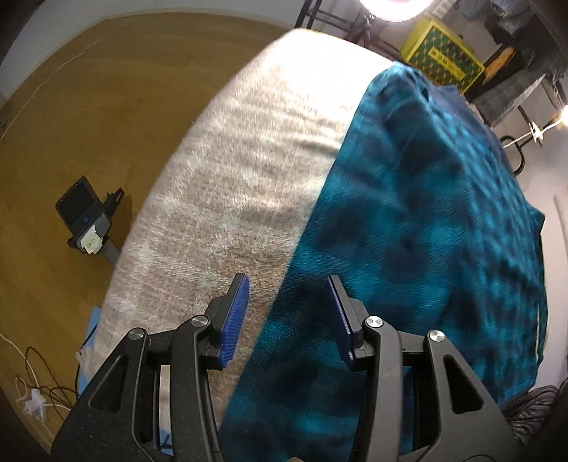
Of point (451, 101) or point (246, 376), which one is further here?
point (451, 101)

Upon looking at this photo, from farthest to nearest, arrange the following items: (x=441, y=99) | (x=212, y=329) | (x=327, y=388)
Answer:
(x=441, y=99), (x=327, y=388), (x=212, y=329)

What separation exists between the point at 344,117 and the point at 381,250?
5.32 inches

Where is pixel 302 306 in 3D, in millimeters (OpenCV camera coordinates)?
(10, 48, 121)

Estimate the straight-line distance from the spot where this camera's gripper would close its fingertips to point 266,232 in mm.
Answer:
33

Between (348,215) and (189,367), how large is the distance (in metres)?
0.126

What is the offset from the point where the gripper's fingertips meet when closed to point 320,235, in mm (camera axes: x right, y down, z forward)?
(22, -29, 5)

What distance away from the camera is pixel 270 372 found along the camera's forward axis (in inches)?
4.14

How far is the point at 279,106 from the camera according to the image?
18.1 centimetres

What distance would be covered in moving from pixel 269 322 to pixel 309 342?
0.087ft

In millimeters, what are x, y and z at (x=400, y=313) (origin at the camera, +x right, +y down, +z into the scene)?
(74, 56, 117)

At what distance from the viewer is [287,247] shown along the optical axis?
13.6cm

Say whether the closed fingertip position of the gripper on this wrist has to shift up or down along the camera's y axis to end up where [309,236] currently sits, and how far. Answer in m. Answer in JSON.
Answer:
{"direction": "up", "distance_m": 0.028}

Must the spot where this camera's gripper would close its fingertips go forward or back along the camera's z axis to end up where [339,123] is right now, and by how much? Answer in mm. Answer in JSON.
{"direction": "forward", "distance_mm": 53}

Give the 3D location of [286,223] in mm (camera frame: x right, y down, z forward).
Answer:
(1, -1, 139)

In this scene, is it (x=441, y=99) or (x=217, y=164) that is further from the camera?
(x=441, y=99)

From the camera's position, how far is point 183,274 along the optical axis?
119 millimetres

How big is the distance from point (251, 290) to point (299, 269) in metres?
0.031

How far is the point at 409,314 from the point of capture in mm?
115

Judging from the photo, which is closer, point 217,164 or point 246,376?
point 246,376

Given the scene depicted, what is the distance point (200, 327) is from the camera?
0.069 meters

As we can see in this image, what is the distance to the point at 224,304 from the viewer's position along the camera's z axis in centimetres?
8.8

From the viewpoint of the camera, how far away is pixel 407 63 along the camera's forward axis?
0.621 metres

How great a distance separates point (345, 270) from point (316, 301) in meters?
0.026

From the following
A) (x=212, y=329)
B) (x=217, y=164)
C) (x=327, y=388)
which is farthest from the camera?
(x=217, y=164)

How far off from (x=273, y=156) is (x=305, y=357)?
13.8 centimetres

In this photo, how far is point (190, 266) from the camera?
121mm
